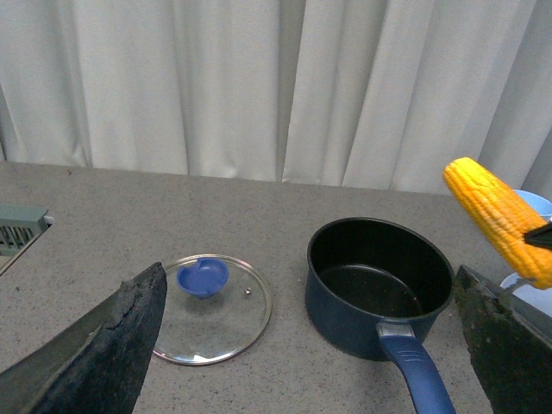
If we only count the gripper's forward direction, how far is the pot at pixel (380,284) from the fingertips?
approx. 28.7 cm

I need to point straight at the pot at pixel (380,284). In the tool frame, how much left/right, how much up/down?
right 13.7 cm / down 26.0 cm

